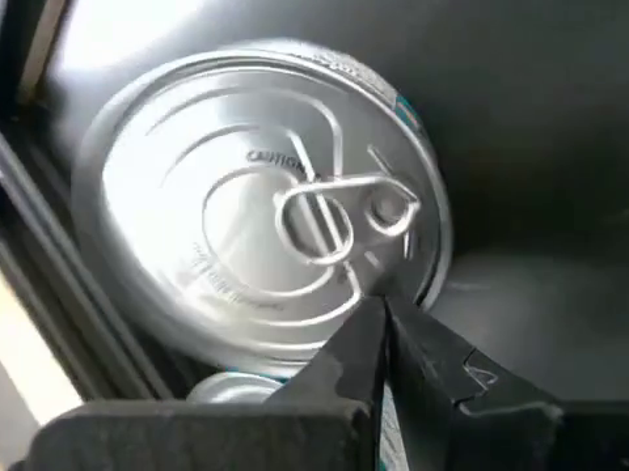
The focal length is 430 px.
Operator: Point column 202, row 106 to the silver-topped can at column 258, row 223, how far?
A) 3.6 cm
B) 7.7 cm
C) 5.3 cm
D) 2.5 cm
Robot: A
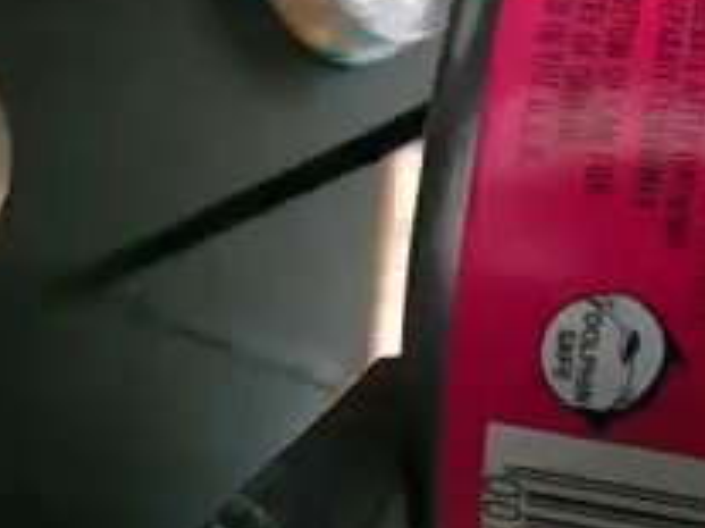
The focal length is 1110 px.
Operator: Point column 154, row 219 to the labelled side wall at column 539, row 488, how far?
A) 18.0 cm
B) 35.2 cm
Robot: B
